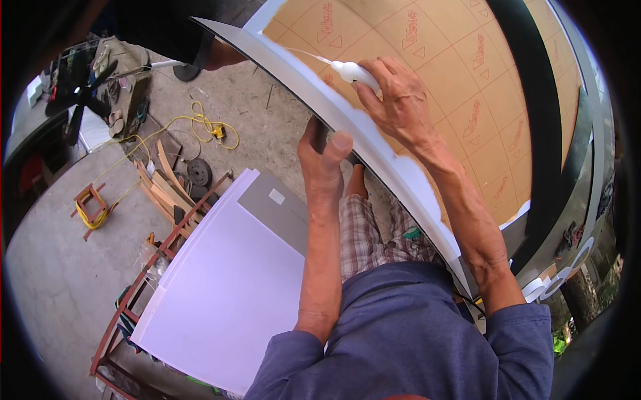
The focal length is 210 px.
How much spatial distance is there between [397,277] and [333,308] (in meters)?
0.15

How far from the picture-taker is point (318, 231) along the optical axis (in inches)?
11.79

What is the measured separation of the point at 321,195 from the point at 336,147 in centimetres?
8.0

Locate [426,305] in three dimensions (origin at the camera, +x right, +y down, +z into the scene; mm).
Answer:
(161, 144, 239)

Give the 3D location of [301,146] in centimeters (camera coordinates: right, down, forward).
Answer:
(-2.0, -8.1, 27.1)

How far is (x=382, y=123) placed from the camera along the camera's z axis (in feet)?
0.76

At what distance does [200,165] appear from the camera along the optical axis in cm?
130.1

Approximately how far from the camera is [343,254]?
1.928 ft

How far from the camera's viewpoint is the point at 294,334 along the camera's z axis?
0.966 ft

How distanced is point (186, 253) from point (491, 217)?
1.04 m

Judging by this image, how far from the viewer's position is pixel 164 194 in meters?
0.98

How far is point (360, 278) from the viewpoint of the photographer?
0.46m

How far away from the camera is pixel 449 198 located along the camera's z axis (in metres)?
0.24

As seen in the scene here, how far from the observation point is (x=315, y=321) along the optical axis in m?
0.33

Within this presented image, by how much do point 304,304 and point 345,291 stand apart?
15.0 centimetres

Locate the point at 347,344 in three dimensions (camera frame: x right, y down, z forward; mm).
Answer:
(49, 211, 260)
